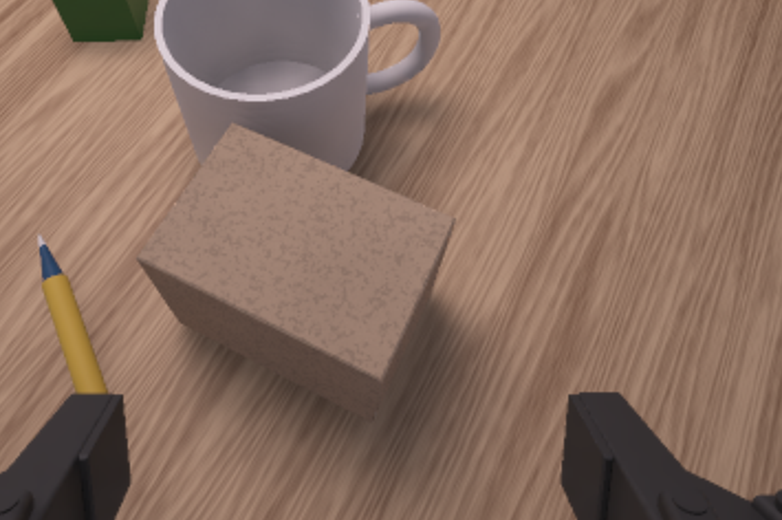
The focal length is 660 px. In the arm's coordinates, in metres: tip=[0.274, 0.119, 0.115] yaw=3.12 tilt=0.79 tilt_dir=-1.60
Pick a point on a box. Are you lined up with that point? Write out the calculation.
Box: at (298, 267)
Where the gripper would land, going straight down: (343, 495)
Error right in the image: about -0.015 m
Error up in the image: about 0.063 m
Image right, in the arm's axes = (cos(yaw), sin(yaw)) = (cos(3.12), sin(3.12)) = (-1.000, 0.022)
Image up, in the arm's axes = (-sin(yaw), cos(yaw)) = (-0.022, -1.000)
Move = error right * image right + error up * image up = -0.015 * (-1.000, 0.022) + 0.063 * (-0.022, -1.000) = (0.014, -0.063) m
New position = tip + move = (0.274, 0.119) + (0.014, -0.063) = (0.288, 0.056) m
Distance to move = sqrt(0.014^2 + (-0.063)^2) = 0.065 m
Lined up (within 0.02 m)? 0.065 >= 0.02, so no
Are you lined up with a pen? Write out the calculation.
Pen: at (69, 325)
Where the gripper would land, going straight down: (343, 495)
Error right in the image: about -0.111 m
Error up in the image: about 0.062 m
Image right, in the arm's axes = (cos(yaw), sin(yaw)) = (cos(3.12), sin(3.12)) = (-1.000, 0.022)
Image up, in the arm's axes = (-sin(yaw), cos(yaw)) = (-0.022, -1.000)
Move = error right * image right + error up * image up = -0.111 * (-1.000, 0.022) + 0.062 * (-0.022, -1.000) = (0.110, -0.064) m
New position = tip + move = (0.274, 0.119) + (0.110, -0.064) = (0.384, 0.055) m
Distance to move = sqrt(0.110^2 + (-0.064)^2) = 0.127 m
Lined up (within 0.02 m)? 0.127 >= 0.02, so no
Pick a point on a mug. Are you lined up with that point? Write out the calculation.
Mug: at (280, 45)
Where the gripper would land, going straight down: (343, 495)
Error right in the image: about -0.032 m
Error up in the image: about 0.205 m
Image right, in the arm's axes = (cos(yaw), sin(yaw)) = (cos(3.12), sin(3.12)) = (-1.000, 0.022)
Image up, in the arm's axes = (-sin(yaw), cos(yaw)) = (-0.022, -1.000)
Move = error right * image right + error up * image up = -0.032 * (-1.000, 0.022) + 0.205 * (-0.022, -1.000) = (0.027, -0.206) m
New position = tip + move = (0.274, 0.119) + (0.027, -0.206) = (0.301, -0.087) m
Distance to move = sqrt(0.027^2 + (-0.206)^2) = 0.208 m
Lined up (within 0.02 m)? 0.208 >= 0.02, so no
